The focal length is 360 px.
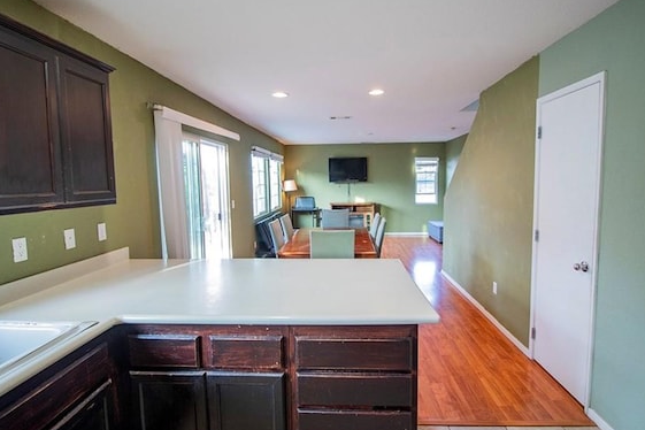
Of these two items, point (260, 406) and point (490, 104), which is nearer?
point (260, 406)

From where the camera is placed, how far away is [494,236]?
3.38 metres

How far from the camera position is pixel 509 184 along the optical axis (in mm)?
3051

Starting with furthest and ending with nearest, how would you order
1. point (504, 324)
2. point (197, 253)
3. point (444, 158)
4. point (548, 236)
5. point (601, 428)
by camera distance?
point (444, 158)
point (197, 253)
point (504, 324)
point (548, 236)
point (601, 428)

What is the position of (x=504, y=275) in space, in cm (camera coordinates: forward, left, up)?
(319, -165, -55)

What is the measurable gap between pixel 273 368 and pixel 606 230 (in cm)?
189

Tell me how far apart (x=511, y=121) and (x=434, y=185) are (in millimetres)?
6014

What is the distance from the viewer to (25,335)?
4.51 ft

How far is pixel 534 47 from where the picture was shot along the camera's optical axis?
240 centimetres

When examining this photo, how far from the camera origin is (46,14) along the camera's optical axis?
1857 millimetres

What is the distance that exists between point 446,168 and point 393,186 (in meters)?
1.39

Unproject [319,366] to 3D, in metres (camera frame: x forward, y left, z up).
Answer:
(1.47, 0.01, -0.62)

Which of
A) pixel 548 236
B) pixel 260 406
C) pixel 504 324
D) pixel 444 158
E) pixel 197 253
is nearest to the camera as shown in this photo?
pixel 260 406

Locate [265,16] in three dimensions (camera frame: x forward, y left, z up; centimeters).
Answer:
(192, 31, 107)

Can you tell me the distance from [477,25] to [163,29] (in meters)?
1.82

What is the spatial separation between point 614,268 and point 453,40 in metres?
1.62

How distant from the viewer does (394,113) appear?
482 centimetres

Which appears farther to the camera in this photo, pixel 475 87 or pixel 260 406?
pixel 475 87

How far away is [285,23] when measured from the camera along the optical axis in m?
2.01

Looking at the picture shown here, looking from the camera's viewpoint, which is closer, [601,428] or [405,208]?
[601,428]

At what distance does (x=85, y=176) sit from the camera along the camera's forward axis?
64.9 inches

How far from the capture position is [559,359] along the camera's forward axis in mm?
2374

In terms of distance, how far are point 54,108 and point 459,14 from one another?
77.5 inches
